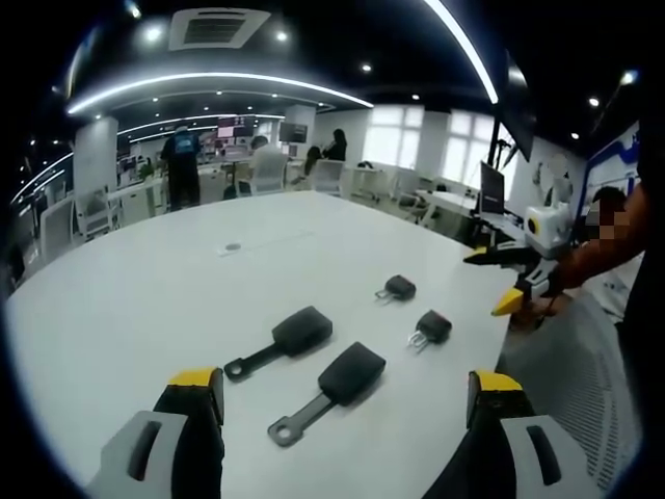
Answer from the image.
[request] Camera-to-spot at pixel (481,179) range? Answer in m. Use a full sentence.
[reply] Seen from the camera, the spot at pixel (481,179) lies at a depth of 0.717 m.
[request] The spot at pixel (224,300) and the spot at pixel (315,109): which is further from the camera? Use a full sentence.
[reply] Of the spot at pixel (224,300) and the spot at pixel (315,109), the more remote from the camera is the spot at pixel (315,109).
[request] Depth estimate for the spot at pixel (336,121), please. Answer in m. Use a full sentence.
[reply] The distance from the camera to the spot at pixel (336,121) comes out to 5.591 m.
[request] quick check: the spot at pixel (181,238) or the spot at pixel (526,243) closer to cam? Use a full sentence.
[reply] The spot at pixel (181,238) and the spot at pixel (526,243) differ in depth, and the closer of them is the spot at pixel (526,243).
